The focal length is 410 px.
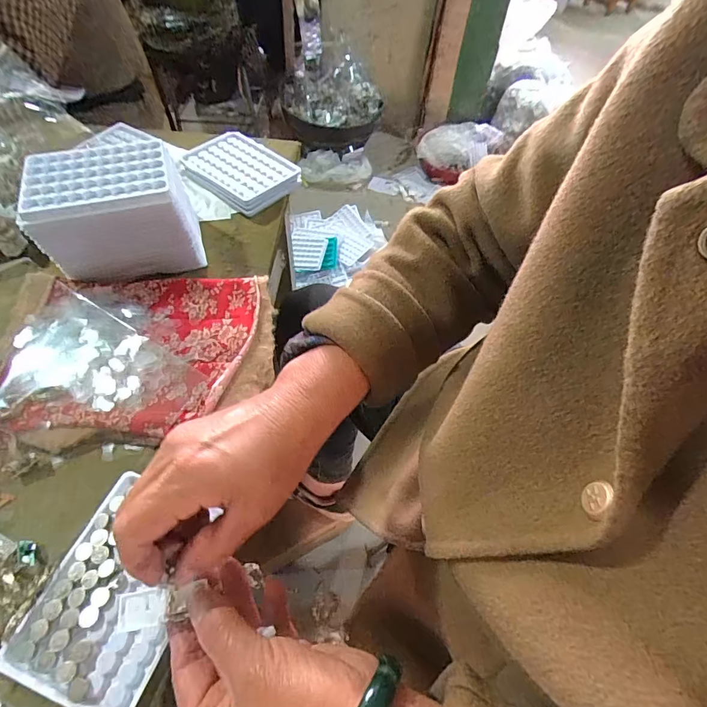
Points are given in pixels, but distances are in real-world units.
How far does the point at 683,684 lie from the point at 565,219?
17.6 cm

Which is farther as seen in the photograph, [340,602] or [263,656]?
[340,602]

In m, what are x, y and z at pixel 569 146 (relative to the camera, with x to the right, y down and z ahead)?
(0.117, -0.112, 0.222)

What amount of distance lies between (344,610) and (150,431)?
2.366ft

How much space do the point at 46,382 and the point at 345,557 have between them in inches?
30.74

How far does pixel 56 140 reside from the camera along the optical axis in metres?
0.495

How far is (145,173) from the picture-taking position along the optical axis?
14.75 inches

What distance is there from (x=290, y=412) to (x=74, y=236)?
278 millimetres

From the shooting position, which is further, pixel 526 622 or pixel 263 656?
pixel 263 656

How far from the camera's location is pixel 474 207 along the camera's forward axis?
0.291m

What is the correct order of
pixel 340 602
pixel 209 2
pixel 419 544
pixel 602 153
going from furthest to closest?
1. pixel 209 2
2. pixel 340 602
3. pixel 419 544
4. pixel 602 153

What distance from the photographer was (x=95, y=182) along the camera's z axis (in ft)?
1.191

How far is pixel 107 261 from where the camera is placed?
400mm

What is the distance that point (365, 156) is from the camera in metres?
1.734

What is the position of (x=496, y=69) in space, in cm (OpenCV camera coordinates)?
(59.4, -118.2, 171.1)

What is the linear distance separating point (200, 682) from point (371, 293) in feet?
0.812

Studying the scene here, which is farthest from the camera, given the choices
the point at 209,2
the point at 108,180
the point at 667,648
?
the point at 209,2

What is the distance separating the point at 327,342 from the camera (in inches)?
10.92

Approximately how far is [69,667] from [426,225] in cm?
37.0

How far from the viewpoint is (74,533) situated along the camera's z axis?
305mm

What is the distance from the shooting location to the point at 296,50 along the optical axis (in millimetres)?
1845

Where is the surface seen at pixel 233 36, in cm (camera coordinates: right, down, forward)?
(-41.7, -109.8, 142.5)

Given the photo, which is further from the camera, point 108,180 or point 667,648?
point 108,180
